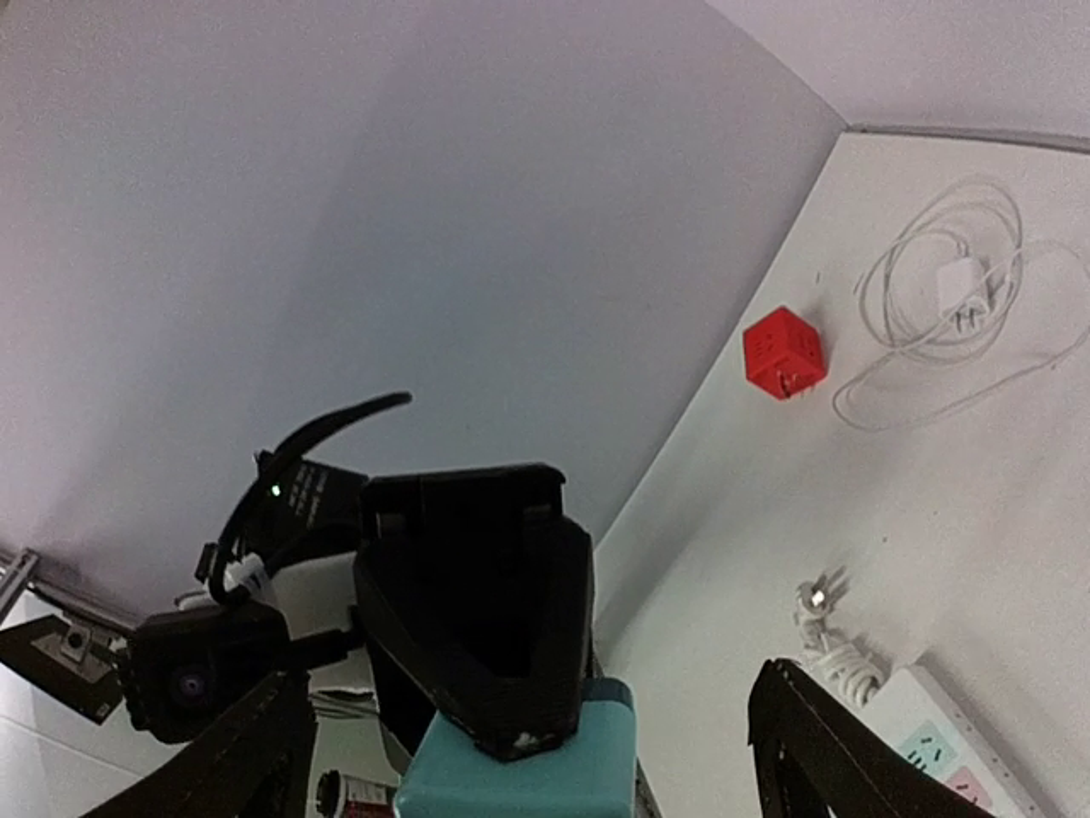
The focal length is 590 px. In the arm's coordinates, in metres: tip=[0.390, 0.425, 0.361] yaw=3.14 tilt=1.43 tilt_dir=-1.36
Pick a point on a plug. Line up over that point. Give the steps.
Plug: at (530, 776)
Spot straight below the gripper: (541, 711)
Gap right in the image ~ 0.000 m
Gap up in the image ~ -0.012 m
Image right, in the arm's axes = (cos(yaw), sin(yaw)) = (cos(3.14), sin(3.14)) = (-1.000, 0.002)
Image up, in the arm's axes = (-sin(yaw), cos(yaw)) = (-0.002, -1.000)
Move = gap right * image right + gap up * image up = 0.000 * (-1.000, 0.002) + (-0.012) * (-0.002, -1.000) = (0.000, 0.012) m
Goal = tip + move = (0.390, 0.425) + (0.000, 0.012) = (0.390, 0.437) m
Distance to move = sqrt(0.000**2 + 0.012**2) = 0.012 m
Lined up before the move (within 0.02 m)? 0.012 < 0.02, so yes
